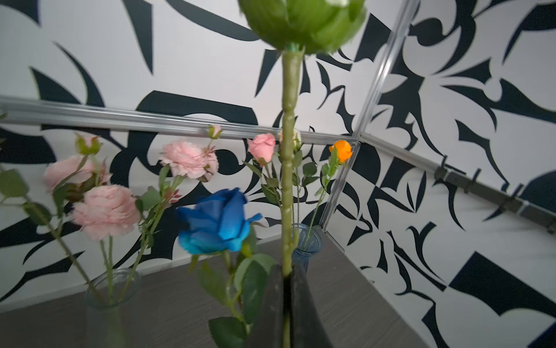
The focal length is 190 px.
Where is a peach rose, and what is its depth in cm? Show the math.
Pixel: (107, 213)
Endpoints: (99, 186), (110, 235)
Size in the image = sqrt((110 - 99)^2 + (235 - 186)^2) = 50 px
Actual size ≈ 6.7 cm
Depth = focal length * actual size / size in the image = 190 * 6.7 / 50 = 25.5 cm
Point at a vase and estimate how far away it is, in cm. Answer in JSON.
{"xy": [309, 244], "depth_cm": 49.4}
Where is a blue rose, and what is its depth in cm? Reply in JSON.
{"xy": [219, 230], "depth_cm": 14.7}
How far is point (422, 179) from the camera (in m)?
0.65
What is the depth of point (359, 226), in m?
0.84
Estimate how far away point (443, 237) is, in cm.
60.5
